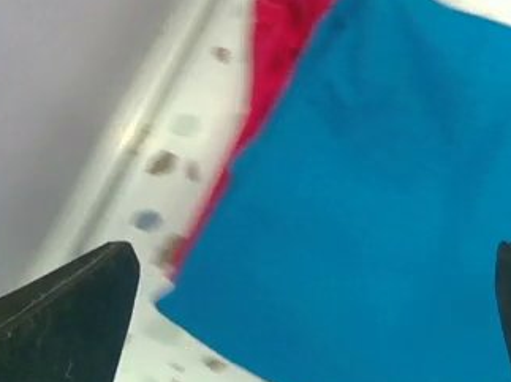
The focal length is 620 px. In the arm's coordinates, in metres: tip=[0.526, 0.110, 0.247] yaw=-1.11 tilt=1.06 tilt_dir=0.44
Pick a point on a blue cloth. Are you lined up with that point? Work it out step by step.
Blue cloth: at (434, 133)
Going straight down, the gripper lands at: (314, 273)
Offset right in the image ≈ 0.069 m
Offset up in the image ≈ 0.081 m
Image right, in the arm's axes = (cos(yaw), sin(yaw)) = (cos(-1.11), sin(-1.11)) = (0.445, -0.896)
Image up, in the arm's axes = (-sin(yaw), cos(yaw)) = (0.896, 0.445)
Move = offset right × image right + offset up × image up = 0.069 × (0.445, -0.896) + 0.081 × (0.896, 0.445) = (0.103, -0.026) m
Goal = tip + move = (0.526, 0.110) + (0.103, -0.026) = (0.629, 0.084) m
Length of the move = √(0.103² + (-0.026)²) = 0.106 m
Lined up (within 0.02 m)? 0.106 ≥ 0.02, so no
